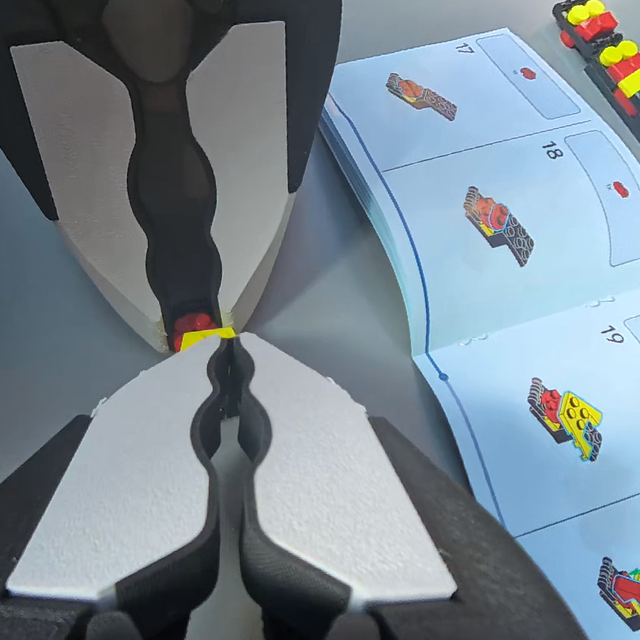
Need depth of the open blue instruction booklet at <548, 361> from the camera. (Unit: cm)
19 centimetres
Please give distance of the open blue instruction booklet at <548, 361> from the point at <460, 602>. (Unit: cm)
14 centimetres
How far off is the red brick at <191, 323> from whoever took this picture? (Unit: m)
0.16 metres
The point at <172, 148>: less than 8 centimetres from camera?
no
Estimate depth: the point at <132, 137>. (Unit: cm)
12 centimetres
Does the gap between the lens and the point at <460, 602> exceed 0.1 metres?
no
